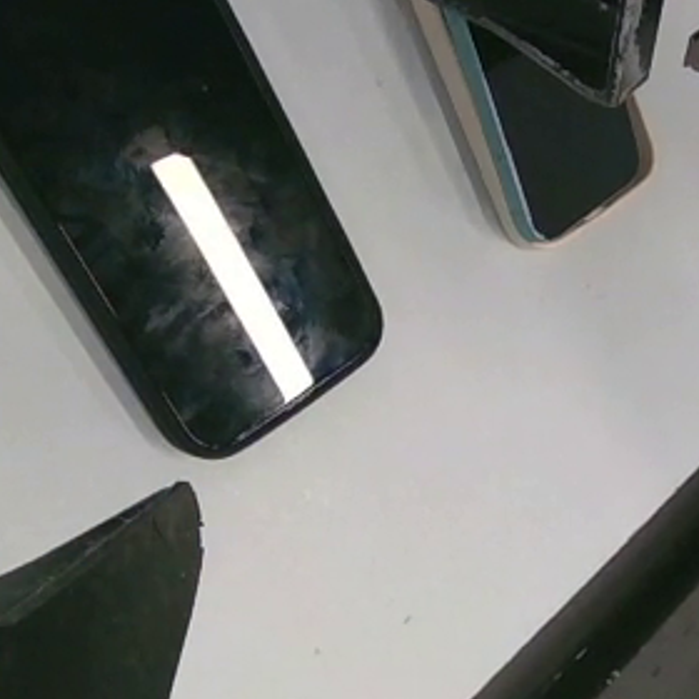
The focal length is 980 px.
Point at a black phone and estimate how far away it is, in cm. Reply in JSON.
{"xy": [63, 1], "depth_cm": 24.1}
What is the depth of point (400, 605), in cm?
32.6
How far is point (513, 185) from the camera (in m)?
0.328
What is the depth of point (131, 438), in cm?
26.6
